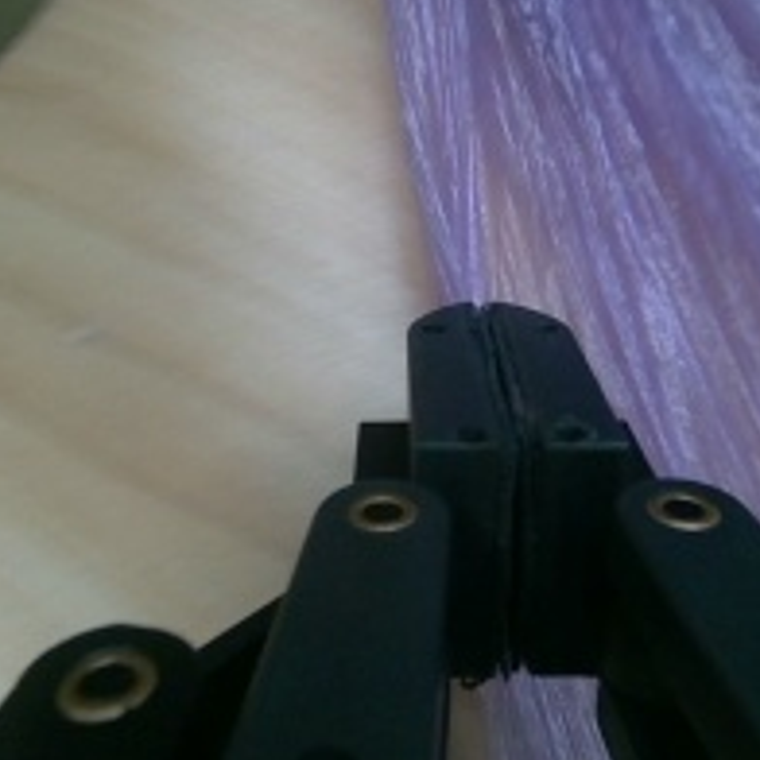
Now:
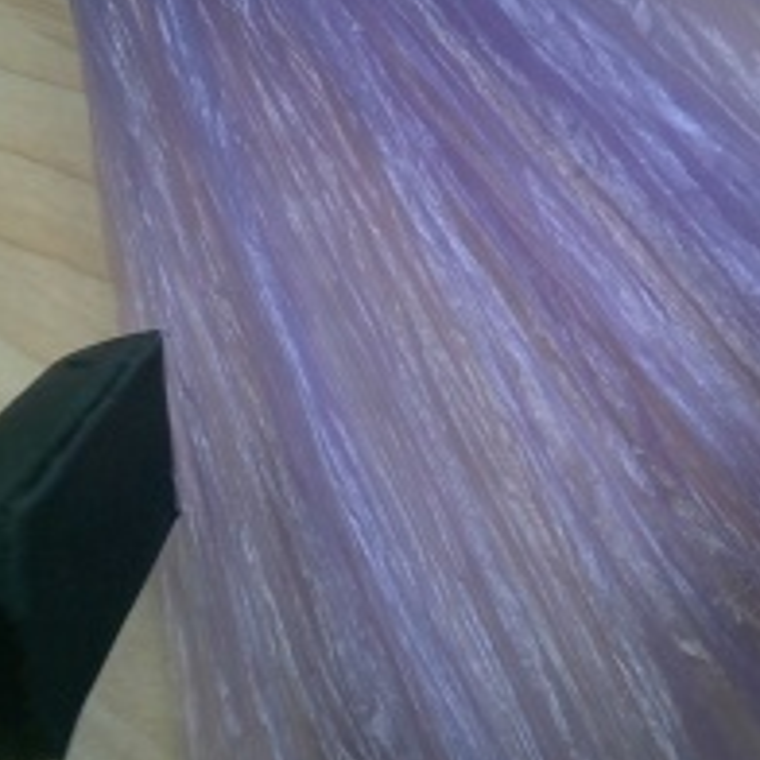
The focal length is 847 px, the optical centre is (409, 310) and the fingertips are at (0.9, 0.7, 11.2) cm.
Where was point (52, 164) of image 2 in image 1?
[220, 391]
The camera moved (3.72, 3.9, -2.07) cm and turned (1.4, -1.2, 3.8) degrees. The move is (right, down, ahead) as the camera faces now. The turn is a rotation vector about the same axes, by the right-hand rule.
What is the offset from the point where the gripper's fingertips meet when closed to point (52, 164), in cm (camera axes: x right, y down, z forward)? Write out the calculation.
Match in image 1: (220, 391)
Lens distortion: small
With the camera's turn undone = (220, 391) rotated by (-1.4, 1.2, -3.8) degrees = (244, 423)
Disparity in y = 423 − 164 = 259 px
Pixels from centre = 423 − 310 = 113 px
Depth = (focal length × move down − pixels from centre × move ahead) ÷ disparity = (847 × 3.9 − 113 × (-2.07)) ÷ 259 = (3303.3 − (-233.91)) ÷ 259 = 3537.21 ÷ 259 = 13.7 cm
Right of the camera = (x − centre x) × depth ÷ focal length = (52 − 409) × 13.7 ÷ 847 = -5.8 cm
Down from the camera = (y − centre y) × depth ÷ focal length = (164 − 310) × 13.7 ÷ 847 = -2.4 cm
Offset = (right, down, depth) − fingertips = (-5.8, -2.4, 13.7) − (0.9, 0.7, 11.2) = (-6.7, -3.1, 2.5) cm
Between the fingers? no
